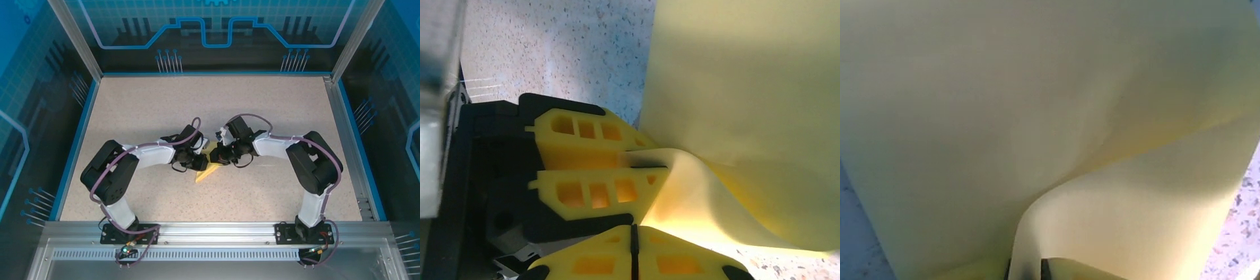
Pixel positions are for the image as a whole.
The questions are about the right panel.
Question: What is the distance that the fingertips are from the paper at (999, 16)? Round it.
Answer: 5 centimetres from the fingertips.

